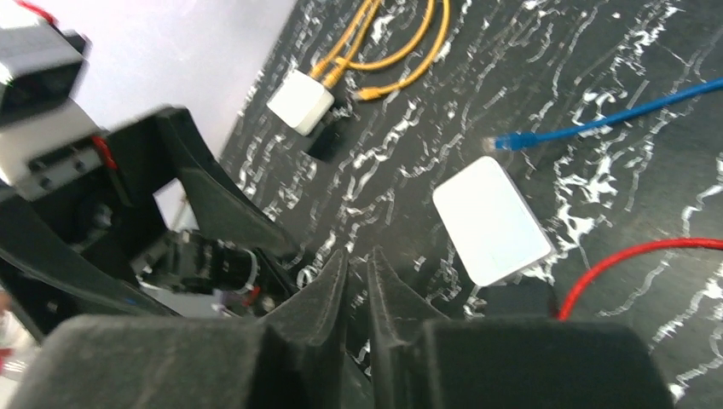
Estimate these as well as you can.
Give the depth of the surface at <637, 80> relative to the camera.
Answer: about 29.3 cm
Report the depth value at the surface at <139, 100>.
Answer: about 63.7 cm
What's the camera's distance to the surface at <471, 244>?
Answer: about 32.7 cm
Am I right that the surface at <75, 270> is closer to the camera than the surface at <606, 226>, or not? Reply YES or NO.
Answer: YES
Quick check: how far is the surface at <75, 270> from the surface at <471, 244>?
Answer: about 27.9 cm
